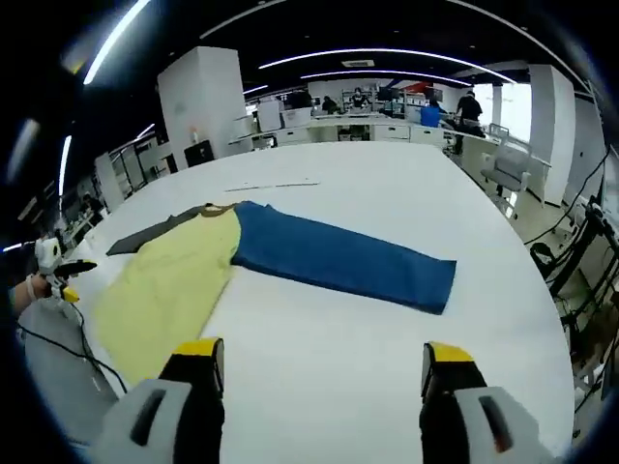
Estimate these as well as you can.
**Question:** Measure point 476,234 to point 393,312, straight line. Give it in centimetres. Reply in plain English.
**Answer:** Around 22.4cm, point to point.

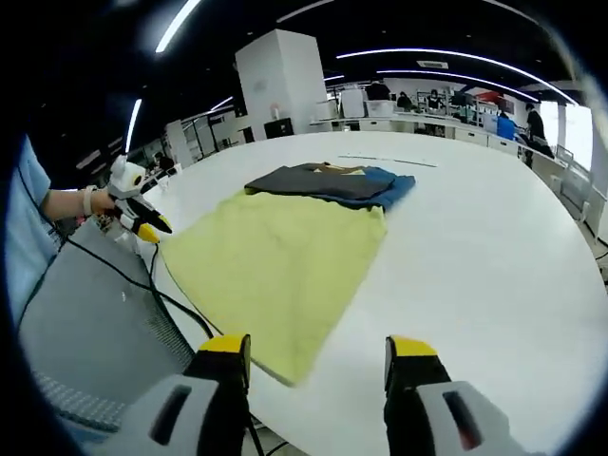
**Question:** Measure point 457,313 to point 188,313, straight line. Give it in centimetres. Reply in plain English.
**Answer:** Around 26.6cm, point to point.

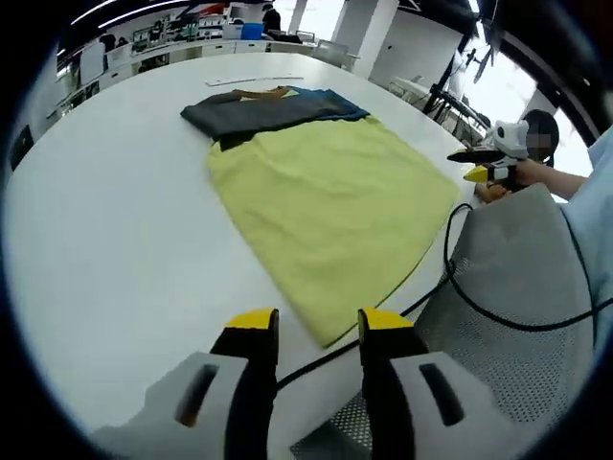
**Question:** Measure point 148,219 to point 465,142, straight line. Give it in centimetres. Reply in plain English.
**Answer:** Around 219.6cm, point to point.

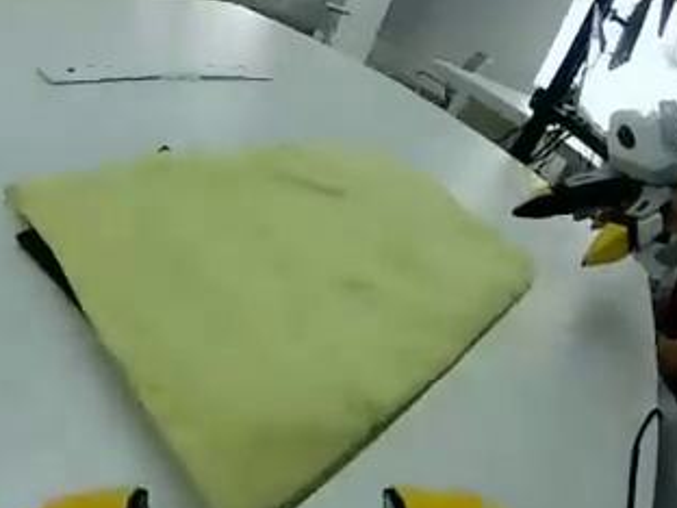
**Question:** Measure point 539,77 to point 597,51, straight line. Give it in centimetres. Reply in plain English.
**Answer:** Around 409.2cm, point to point.

